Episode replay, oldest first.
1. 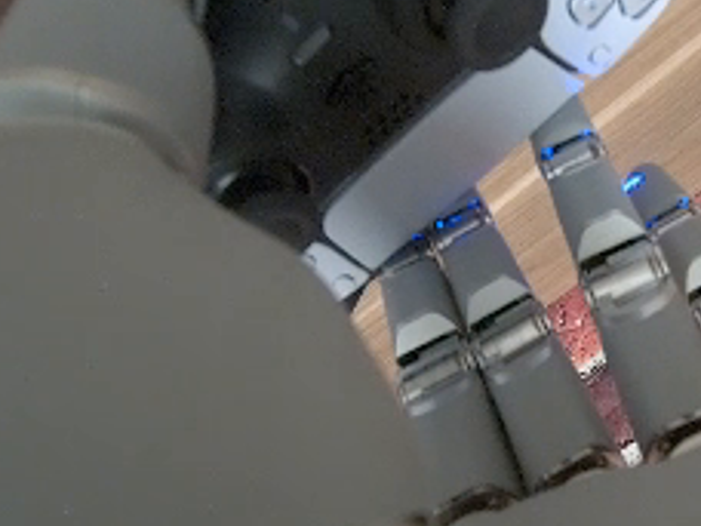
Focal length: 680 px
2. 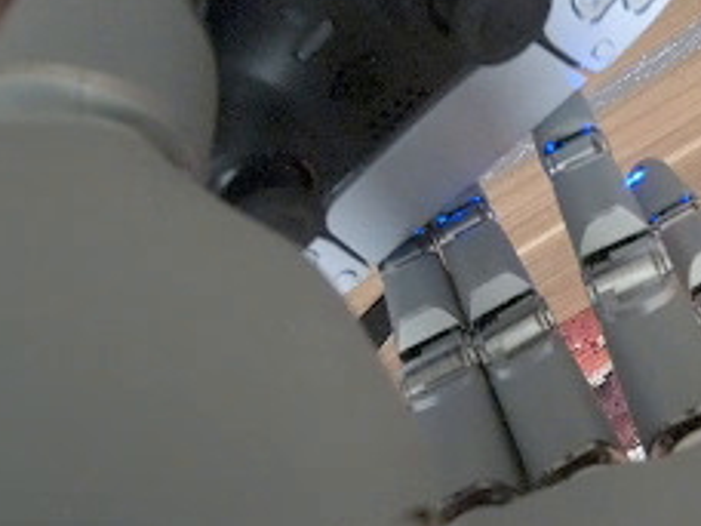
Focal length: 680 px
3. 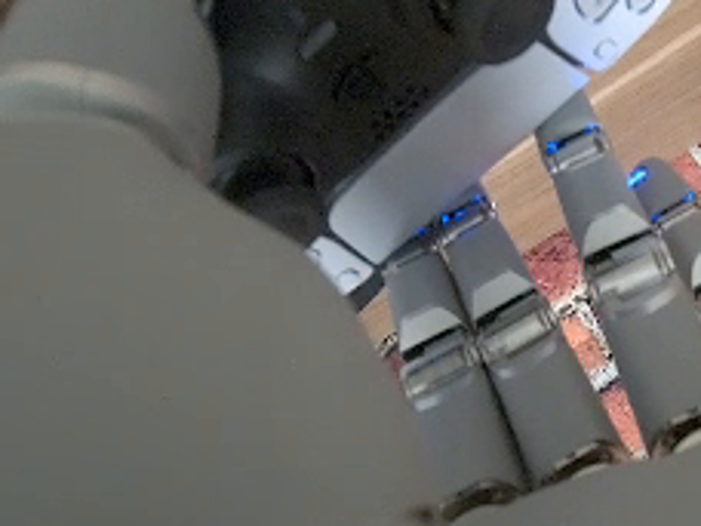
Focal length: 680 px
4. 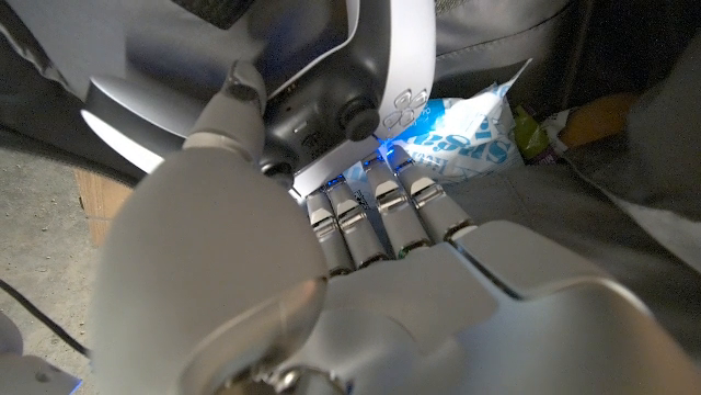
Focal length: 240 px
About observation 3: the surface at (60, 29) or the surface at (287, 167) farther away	The surface at (287, 167)
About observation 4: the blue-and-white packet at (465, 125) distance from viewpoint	17.6 centimetres
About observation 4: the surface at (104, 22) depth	11.5 centimetres
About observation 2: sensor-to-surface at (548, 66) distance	12.0 centimetres
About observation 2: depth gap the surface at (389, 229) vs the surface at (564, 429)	4.0 centimetres
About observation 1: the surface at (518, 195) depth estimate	34.9 centimetres
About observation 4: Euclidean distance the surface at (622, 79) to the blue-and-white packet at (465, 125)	9.8 centimetres
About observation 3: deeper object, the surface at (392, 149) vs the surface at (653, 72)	The surface at (653, 72)
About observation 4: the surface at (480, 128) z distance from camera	17.9 centimetres
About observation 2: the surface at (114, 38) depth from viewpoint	8.3 centimetres
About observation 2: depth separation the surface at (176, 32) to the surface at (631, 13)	2.5 centimetres
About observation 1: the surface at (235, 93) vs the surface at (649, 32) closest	The surface at (235, 93)
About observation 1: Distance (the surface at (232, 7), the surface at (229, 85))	1.0 centimetres
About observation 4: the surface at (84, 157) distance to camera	14.4 centimetres
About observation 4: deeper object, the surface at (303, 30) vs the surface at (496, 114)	The surface at (496, 114)
